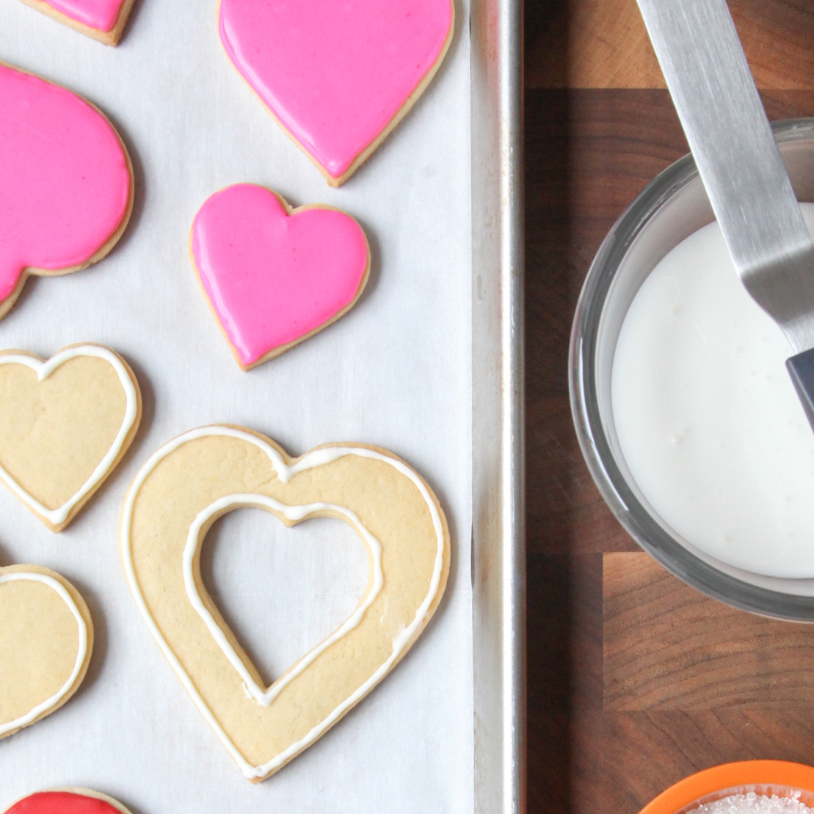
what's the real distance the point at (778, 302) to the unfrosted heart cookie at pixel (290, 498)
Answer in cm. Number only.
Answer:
10.8
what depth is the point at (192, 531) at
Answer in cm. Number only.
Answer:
38.5
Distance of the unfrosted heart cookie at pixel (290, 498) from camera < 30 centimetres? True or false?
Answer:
false
